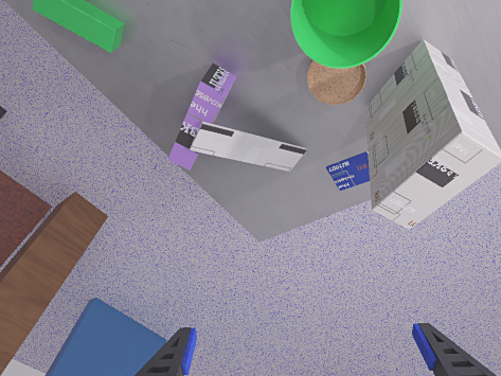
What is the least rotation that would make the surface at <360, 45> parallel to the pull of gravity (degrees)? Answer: 0°.
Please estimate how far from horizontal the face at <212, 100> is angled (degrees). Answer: 0°.
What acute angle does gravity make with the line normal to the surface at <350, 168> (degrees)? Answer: 0°.
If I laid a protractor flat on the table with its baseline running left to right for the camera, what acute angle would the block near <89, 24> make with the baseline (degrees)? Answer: 26°.
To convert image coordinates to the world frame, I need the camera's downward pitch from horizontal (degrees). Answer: 47°.
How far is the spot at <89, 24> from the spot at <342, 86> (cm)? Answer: 31.6 cm.
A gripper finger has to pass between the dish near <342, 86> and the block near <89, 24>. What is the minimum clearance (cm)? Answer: 23.5 cm.
